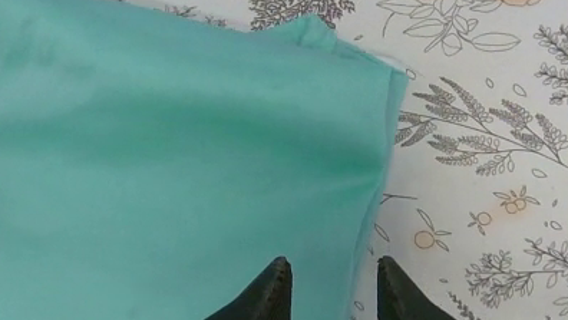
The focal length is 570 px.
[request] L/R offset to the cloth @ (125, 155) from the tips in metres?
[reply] left: 0.094 m
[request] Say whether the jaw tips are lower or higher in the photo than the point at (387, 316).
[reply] higher
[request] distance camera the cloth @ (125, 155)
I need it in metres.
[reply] 0.252 m
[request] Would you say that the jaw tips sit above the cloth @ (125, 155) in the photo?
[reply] no
